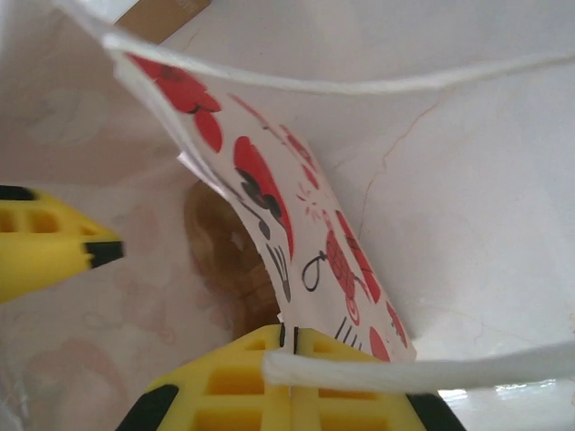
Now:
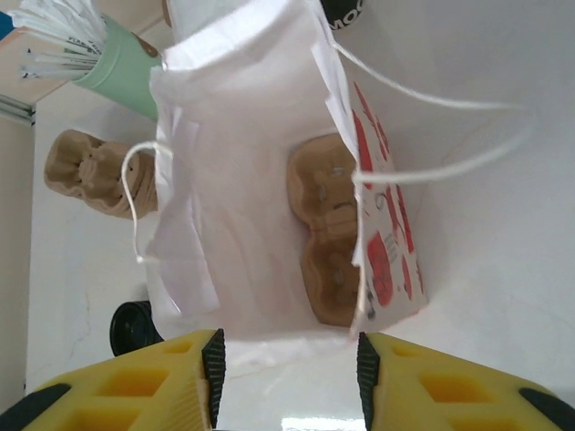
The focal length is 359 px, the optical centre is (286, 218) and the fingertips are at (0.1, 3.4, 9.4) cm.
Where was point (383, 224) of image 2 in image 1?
[324, 311]
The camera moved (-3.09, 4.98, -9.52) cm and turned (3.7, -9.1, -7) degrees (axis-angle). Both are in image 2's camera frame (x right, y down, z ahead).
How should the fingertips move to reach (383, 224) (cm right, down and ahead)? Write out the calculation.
Same point in image 1: (324, 311)
Lens distortion: small
Corrected for the turn = (324, 311) rotated by (-3.7, 9.1, 7) degrees = (371, 347)
Shift in y = 347 - 224 = 123 px
Pixels from centre = 347 - 218 = 129 px
Depth = (focal length * move down - pixels from centre * move ahead) / shift = (359 * 4.98 - 129 * (-9.52)) / 123 = (1787.82 - (-1228.08)) / 123 = 3015.9 / 123 = 24.5 cm
Right of the camera = (x - centre x) * depth / focal length = (383 - 286) * 24.5 / 359 = 6.6 cm
Down from the camera = (y - centre y) * depth / focal length = (224 - 218) * 24.5 / 359 = 0.4 cm
Offset = (right, down, depth) - fingertips = (6.6, 0.4, 24.5) - (0.1, 3.4, 9.4) = (6.5, -3.0, 15.1) cm
Between the fingers? no
